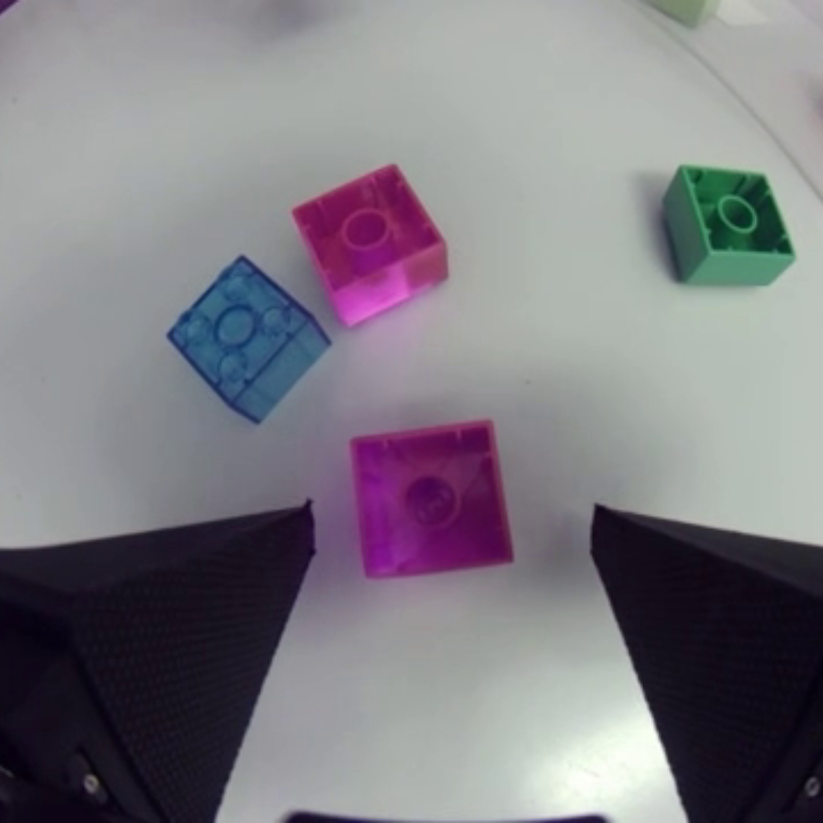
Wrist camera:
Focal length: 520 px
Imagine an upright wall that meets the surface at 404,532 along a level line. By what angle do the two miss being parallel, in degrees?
88
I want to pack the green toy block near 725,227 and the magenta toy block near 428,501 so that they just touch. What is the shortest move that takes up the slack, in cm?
7.1
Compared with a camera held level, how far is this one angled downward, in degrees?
75
